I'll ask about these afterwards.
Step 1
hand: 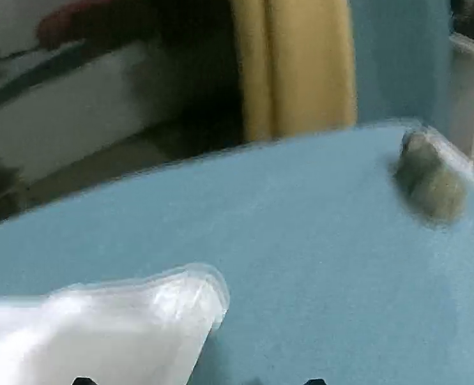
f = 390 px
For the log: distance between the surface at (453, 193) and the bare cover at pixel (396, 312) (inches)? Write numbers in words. four inches
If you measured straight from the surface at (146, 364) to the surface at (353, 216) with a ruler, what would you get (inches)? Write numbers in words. six inches
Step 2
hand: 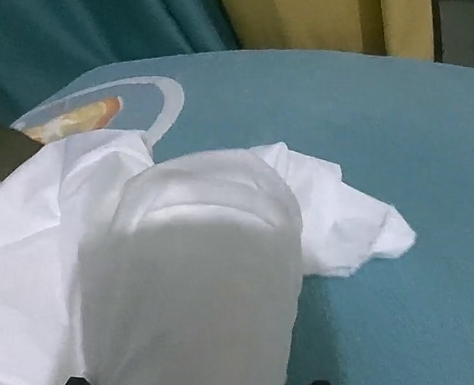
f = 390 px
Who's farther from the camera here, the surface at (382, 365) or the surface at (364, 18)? the surface at (364, 18)
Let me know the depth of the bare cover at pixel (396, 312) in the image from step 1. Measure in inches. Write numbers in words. seven inches
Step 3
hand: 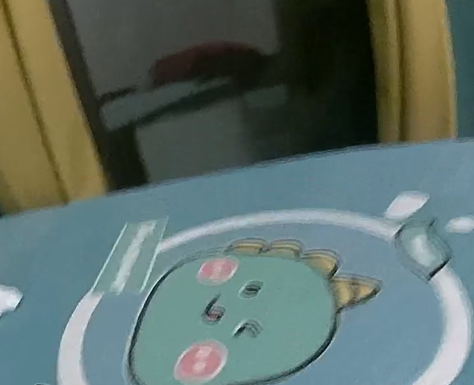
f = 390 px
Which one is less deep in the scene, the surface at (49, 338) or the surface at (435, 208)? the surface at (49, 338)
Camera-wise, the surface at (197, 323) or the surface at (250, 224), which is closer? the surface at (197, 323)
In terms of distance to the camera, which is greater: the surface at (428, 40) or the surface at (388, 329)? the surface at (428, 40)
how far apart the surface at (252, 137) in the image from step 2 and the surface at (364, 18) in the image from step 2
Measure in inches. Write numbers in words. twelve inches
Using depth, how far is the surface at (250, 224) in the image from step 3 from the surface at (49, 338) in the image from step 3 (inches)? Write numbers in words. nine inches
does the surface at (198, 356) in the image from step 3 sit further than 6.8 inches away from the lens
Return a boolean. true
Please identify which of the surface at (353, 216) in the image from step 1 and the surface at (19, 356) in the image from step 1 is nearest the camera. the surface at (19, 356) in the image from step 1
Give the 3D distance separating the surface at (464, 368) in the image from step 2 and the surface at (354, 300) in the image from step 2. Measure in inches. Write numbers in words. two inches
